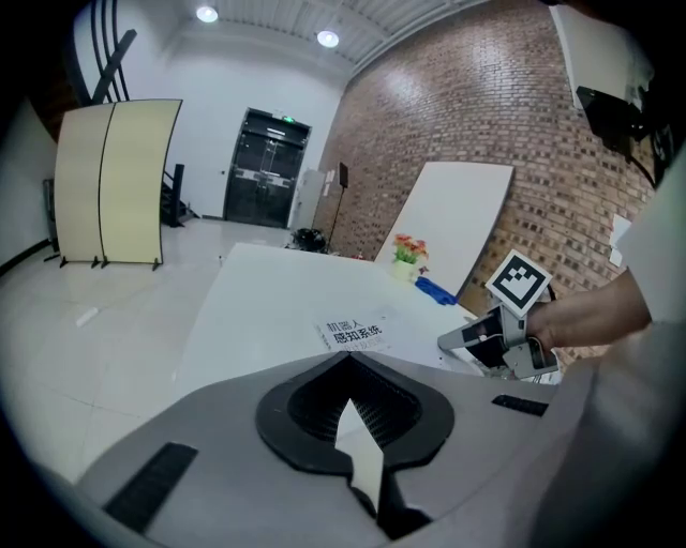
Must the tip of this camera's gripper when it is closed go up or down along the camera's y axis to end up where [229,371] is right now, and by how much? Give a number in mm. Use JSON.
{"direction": "down", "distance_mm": 61}

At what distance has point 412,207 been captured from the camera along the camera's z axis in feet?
4.94

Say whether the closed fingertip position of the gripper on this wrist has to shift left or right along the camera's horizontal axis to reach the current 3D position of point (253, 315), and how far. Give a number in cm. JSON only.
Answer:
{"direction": "left", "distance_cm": 16.2}

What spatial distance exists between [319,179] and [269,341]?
460.4 cm

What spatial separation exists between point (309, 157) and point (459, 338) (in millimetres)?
5693

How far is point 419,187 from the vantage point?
1.48m

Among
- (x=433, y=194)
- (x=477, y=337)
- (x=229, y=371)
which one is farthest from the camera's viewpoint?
(x=433, y=194)

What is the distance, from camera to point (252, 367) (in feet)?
0.54

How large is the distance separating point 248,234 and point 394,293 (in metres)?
3.91

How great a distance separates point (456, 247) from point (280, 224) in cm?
507.9

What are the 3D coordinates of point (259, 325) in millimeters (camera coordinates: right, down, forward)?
(-134, 82, 228)

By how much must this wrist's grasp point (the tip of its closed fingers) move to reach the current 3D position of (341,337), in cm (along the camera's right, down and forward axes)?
(-1.7, 5.5, 15.0)

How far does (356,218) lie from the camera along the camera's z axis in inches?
103.68

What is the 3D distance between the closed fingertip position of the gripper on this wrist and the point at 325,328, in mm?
172

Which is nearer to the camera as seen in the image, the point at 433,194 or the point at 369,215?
the point at 433,194

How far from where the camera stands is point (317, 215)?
4148mm

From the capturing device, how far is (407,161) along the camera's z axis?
1743 millimetres

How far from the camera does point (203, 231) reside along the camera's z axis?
2.74m

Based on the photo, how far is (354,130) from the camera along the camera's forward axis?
2882mm

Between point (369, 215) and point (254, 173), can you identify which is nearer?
point (369, 215)

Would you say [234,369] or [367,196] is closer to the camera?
[234,369]

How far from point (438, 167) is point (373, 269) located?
4.825 ft

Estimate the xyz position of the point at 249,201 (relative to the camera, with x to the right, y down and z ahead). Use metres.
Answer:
(-2.905, -2.137, 4.193)

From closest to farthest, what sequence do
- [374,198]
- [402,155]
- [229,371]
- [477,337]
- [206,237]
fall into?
[229,371], [477,337], [402,155], [374,198], [206,237]

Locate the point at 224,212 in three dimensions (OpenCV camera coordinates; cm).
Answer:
(-353.2, -176.3, 389.2)

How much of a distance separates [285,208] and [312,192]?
1284mm

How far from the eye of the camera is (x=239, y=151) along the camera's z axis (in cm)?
339.3
